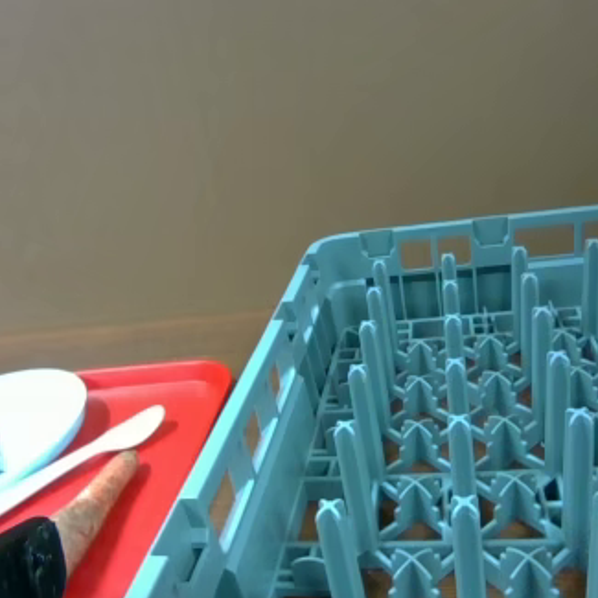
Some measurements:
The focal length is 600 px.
How far in front of the tool tip does the orange-brown stick sit along the gripper's axis, ignoring sideways offset? Measure in inches. Roughly is fine.
=> 8 inches.
How far in front of the tool tip does the red tray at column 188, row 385 sit along the gripper's axis, ignoring sideways offset? Measure in inches. Roughly is fine.
=> 15 inches.
Where's the red tray relative to the claw, left or right?
=> Left.
